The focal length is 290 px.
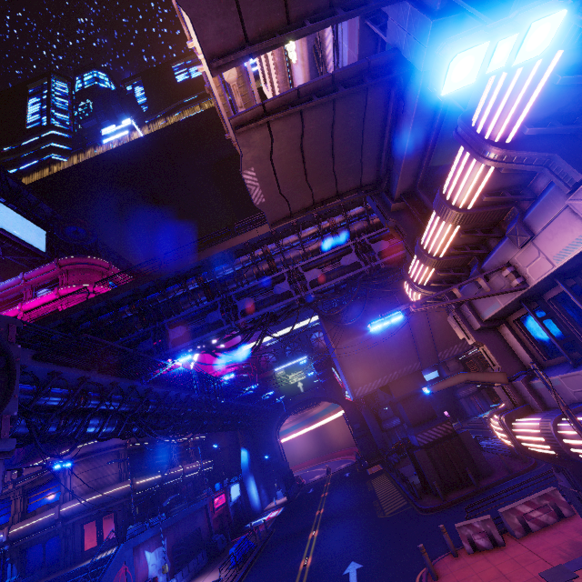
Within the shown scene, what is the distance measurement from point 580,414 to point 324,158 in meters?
8.14

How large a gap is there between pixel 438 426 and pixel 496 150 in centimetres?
2161

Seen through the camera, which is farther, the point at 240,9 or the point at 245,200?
the point at 245,200

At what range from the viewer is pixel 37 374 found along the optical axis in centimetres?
1185

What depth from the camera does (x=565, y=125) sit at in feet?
12.9

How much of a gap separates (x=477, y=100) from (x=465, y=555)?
1589 centimetres

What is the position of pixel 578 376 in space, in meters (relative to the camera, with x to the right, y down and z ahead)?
(5.54, 1.65, 5.60)

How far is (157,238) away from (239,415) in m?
52.6

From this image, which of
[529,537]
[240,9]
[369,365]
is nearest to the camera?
[240,9]

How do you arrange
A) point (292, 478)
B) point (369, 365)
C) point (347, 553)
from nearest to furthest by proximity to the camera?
1. point (347, 553)
2. point (369, 365)
3. point (292, 478)

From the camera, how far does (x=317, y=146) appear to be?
8.00m

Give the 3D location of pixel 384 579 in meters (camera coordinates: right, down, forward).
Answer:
(4.09, 12.67, 12.77)

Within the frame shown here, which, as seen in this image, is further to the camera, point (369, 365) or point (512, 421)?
point (369, 365)

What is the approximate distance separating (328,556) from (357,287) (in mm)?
16453

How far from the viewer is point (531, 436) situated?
20.9ft

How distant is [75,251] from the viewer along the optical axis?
3984 centimetres

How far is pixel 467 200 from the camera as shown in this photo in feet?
18.0

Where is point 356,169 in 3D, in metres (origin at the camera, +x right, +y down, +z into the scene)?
(2.05, -3.84, 9.20)

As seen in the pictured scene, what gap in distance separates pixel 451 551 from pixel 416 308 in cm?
1253

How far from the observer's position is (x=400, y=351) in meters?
21.8

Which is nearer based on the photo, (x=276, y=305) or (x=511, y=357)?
(x=511, y=357)

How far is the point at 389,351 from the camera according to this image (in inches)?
853

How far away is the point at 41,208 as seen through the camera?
41.3 m
